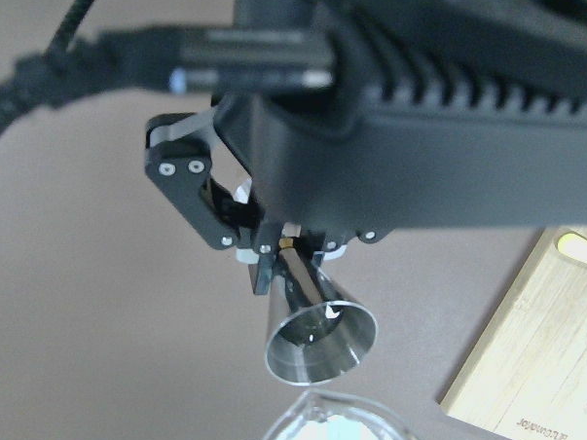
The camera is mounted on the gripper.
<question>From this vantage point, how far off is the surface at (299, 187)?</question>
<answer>69 millimeters</answer>
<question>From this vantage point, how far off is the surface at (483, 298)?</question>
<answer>468 millimeters</answer>
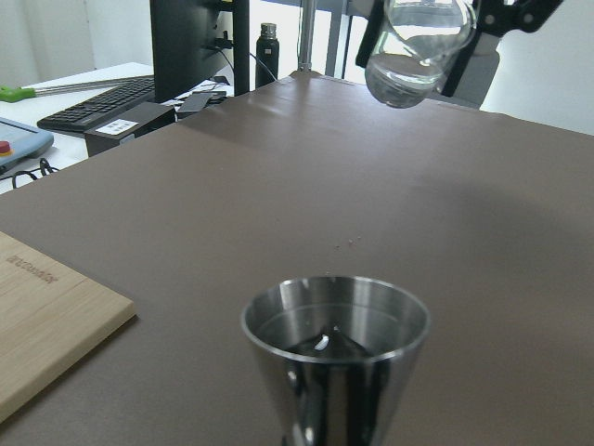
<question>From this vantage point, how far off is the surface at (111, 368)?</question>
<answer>374 millimeters</answer>
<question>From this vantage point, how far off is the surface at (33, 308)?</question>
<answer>400 millimeters</answer>
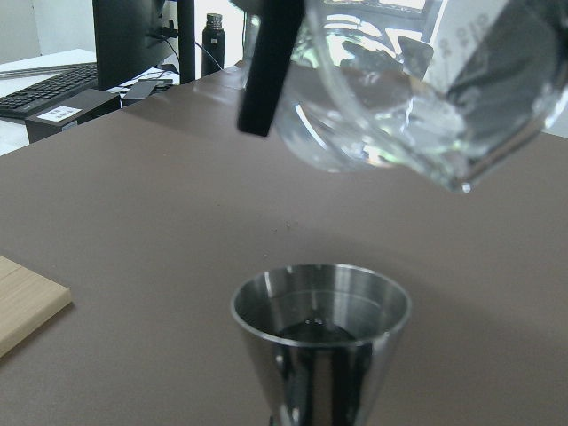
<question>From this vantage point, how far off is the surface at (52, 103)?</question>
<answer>997 millimeters</answer>
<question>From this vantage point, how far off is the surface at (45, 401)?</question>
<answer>324 millimeters</answer>
